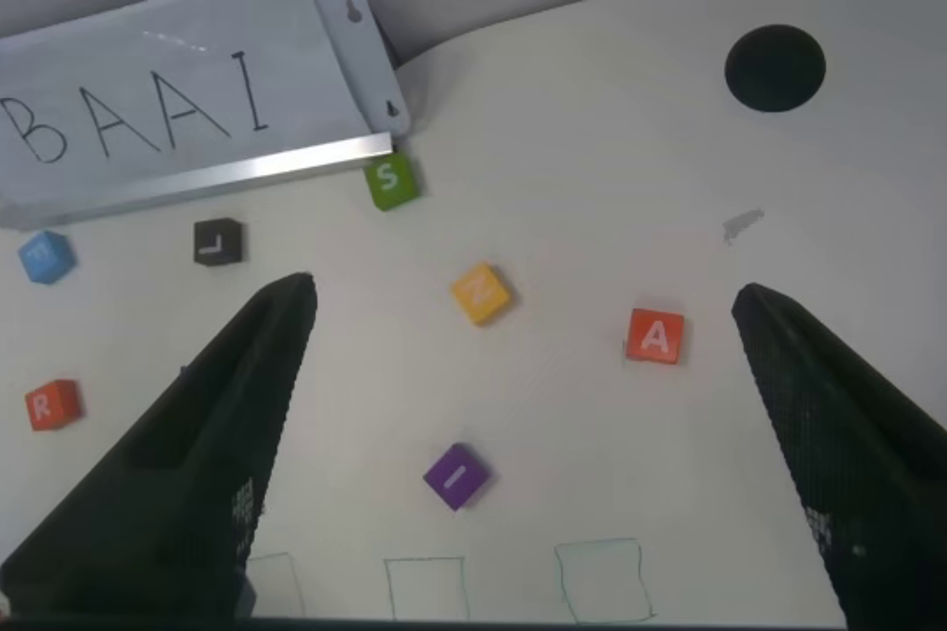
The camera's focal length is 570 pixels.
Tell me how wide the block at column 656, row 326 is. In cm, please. 2.9 cm
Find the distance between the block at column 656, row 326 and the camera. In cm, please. 33.8 cm
